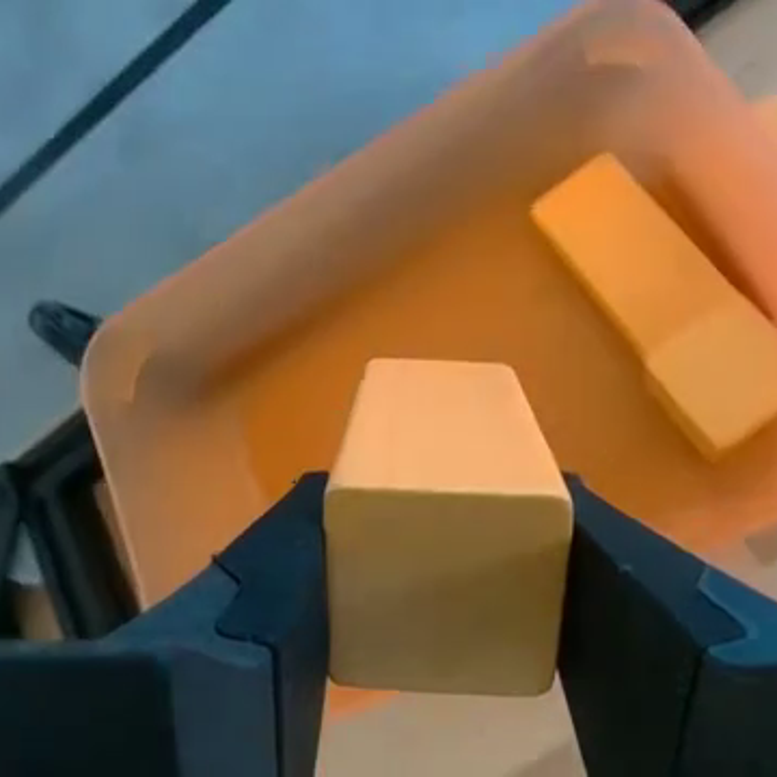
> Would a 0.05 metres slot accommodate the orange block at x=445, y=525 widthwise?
Yes
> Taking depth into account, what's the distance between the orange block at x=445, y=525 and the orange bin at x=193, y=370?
Best guess: 181 millimetres.
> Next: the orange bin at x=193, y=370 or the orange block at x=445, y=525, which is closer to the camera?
The nearer one is the orange block.
